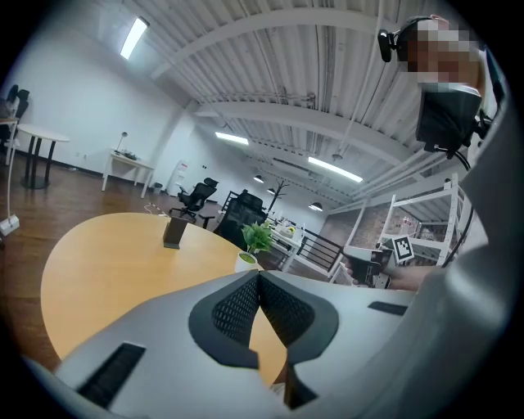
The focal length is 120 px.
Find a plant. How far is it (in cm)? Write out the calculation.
Position in the image: (257, 240)
Endpoints: (255, 222), (260, 251)
Size in pixels = sqrt((260 - 255)^2 + (251 - 222)^2) = 29 px
Physical size: about 14.9 cm
Distance = focal length * physical size / size in pixels = 120 * 14.9 / 29 = 61.7 cm
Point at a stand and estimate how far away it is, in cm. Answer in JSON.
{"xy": [173, 231], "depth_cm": 52.5}
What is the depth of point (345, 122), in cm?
155.9
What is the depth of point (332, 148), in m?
2.577
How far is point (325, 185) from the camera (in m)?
4.696
